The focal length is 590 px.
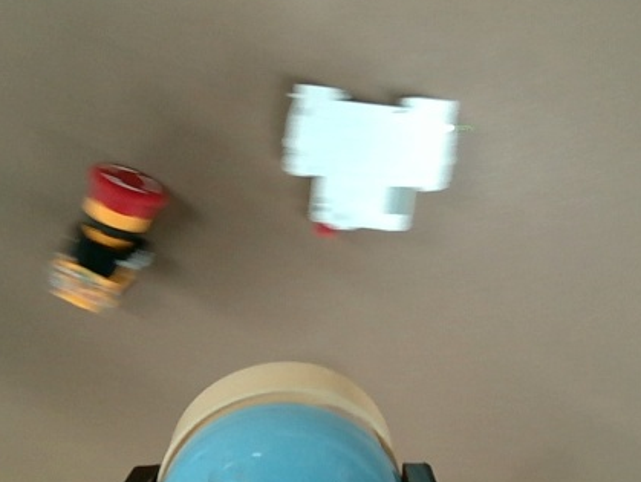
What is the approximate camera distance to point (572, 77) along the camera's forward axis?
306 mm

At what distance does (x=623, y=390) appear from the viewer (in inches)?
13.62

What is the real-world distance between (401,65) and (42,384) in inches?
11.34

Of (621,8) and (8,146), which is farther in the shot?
(8,146)

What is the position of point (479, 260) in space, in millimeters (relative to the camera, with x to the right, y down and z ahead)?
(89, 11, 332)

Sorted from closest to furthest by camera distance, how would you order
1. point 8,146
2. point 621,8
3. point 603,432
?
point 621,8, point 8,146, point 603,432

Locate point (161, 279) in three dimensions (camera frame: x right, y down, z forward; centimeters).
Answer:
(-9.3, 2.3, 34.5)

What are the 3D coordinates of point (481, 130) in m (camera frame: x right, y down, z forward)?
(0.085, -0.058, 0.315)

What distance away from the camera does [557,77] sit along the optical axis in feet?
1.007

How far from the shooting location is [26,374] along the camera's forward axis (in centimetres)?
36.5

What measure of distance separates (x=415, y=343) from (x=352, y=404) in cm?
21.3

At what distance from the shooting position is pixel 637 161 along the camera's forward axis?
1.031 feet

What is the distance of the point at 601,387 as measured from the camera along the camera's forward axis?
13.62 inches

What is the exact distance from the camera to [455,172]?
32.1 cm

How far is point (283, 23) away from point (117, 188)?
0.120 metres

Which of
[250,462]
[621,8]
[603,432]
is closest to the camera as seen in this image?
[250,462]

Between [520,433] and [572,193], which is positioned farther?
[520,433]

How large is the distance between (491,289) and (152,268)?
0.642 ft

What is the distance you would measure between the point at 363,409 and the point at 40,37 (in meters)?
0.278

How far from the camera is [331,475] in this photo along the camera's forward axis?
0.392 ft

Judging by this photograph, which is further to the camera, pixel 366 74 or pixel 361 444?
pixel 366 74

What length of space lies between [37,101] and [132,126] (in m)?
0.053

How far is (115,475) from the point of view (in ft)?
1.245
